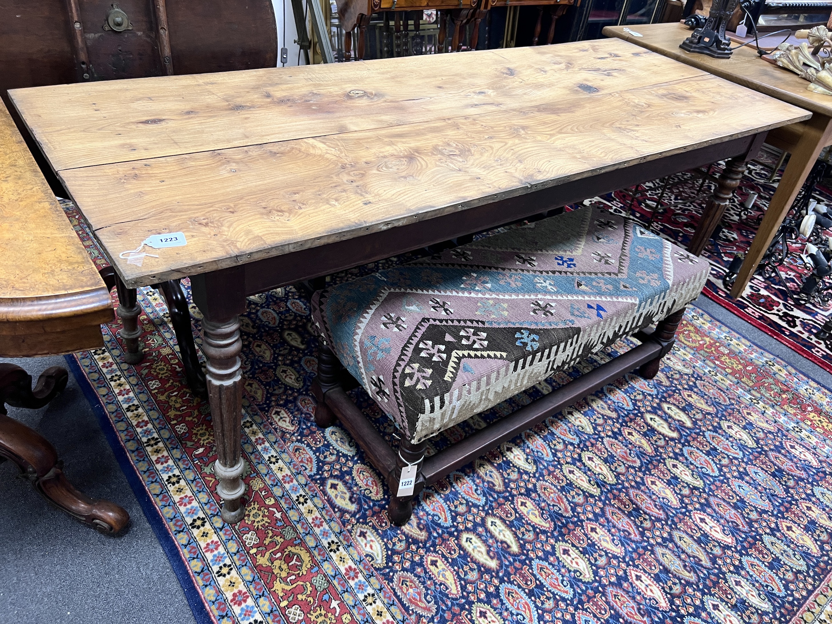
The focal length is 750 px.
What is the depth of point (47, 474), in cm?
182.0
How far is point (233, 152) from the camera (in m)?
1.714
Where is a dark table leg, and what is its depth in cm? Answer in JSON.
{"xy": [223, 379], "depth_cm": 166.4}
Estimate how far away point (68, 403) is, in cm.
224.3
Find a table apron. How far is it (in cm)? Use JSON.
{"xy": [441, 228], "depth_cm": 175.7}
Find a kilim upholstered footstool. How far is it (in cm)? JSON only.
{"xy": [495, 334], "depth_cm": 187.1}
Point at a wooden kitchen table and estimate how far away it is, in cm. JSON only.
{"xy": [366, 167], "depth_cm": 172.2}
